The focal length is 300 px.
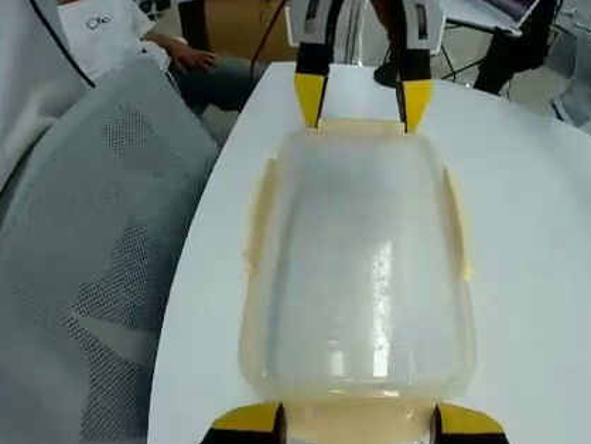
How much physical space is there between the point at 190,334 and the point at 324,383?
14.3 cm

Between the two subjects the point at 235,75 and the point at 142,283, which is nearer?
the point at 142,283

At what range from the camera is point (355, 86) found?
464 millimetres

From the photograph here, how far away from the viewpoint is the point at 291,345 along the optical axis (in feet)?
0.557

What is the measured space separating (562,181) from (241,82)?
915 mm

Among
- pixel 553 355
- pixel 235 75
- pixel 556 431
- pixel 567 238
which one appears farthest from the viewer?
pixel 235 75

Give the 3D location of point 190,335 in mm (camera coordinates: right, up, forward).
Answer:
(-98, -97, 241)

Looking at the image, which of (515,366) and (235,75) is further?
(235,75)

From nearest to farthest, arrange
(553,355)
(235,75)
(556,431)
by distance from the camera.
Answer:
(556,431) < (553,355) < (235,75)

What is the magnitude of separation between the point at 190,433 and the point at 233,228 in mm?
200

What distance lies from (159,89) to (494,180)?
17.21 inches

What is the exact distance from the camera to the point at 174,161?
1.055 feet

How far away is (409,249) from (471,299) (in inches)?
4.46

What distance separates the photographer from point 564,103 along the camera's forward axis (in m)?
0.997

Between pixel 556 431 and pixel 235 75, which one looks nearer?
pixel 556 431

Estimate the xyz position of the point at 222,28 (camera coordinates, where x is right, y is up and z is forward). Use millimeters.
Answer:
(-538, 1274, 1635)

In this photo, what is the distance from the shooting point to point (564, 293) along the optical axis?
23.3 centimetres

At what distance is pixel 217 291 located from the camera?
264 mm

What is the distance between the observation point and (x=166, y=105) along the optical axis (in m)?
0.309

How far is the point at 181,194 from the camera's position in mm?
330

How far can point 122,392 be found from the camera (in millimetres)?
212

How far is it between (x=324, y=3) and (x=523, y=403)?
14.53 inches

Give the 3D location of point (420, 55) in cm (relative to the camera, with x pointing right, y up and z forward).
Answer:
(7.7, 11.6, 16.6)
